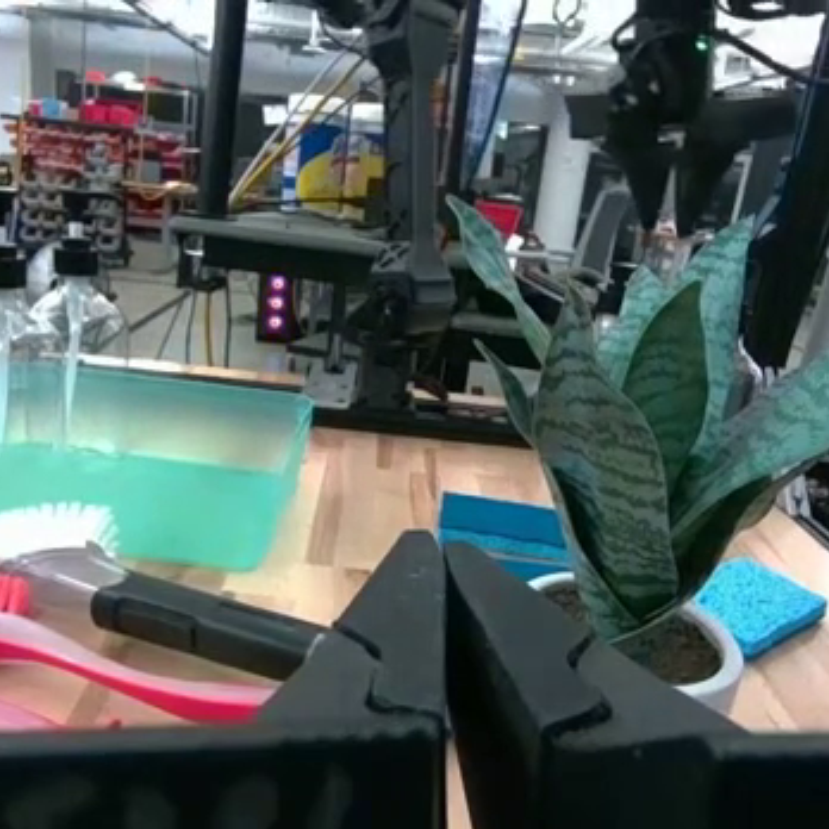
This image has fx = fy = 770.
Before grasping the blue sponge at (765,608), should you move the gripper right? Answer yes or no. yes
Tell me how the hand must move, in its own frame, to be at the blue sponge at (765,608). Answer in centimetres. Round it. 23 centimetres right, 21 centimetres down and 32 centimetres forward
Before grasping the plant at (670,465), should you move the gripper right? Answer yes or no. yes
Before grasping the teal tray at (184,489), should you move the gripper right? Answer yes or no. no
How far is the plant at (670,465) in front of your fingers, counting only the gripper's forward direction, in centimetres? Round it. 18 centimetres
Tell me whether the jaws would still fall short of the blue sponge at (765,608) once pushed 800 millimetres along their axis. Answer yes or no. no
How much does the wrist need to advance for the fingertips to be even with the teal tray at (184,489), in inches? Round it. 13 inches
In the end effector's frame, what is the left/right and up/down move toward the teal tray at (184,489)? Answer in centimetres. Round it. 13 centimetres left and 13 centimetres down
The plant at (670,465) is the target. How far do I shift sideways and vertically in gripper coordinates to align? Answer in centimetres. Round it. 10 centimetres right and 6 centimetres down
